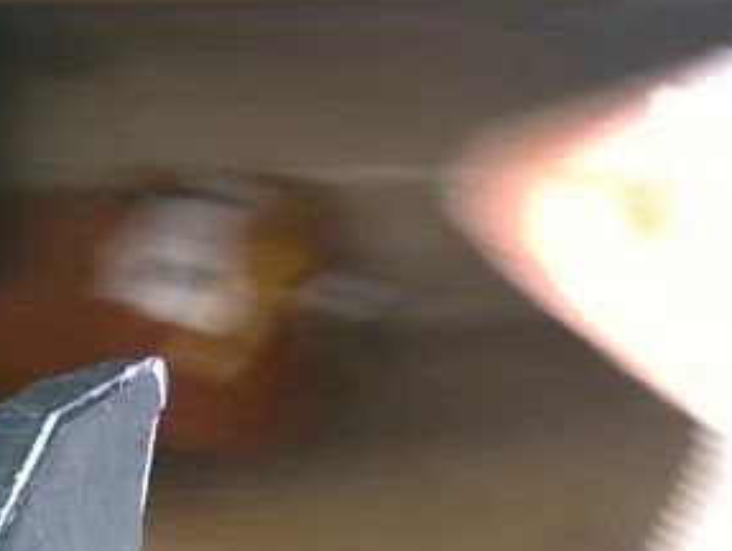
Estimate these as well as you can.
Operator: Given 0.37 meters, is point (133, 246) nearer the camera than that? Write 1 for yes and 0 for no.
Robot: 1
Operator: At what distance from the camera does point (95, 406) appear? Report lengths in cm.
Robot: 8.5 centimeters.
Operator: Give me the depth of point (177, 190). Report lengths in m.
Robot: 0.232 meters.
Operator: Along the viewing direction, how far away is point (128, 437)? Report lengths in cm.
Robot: 9.3 centimeters.
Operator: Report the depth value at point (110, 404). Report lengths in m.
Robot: 0.089 meters.
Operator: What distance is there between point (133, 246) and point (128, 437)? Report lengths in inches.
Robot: 5.5 inches.
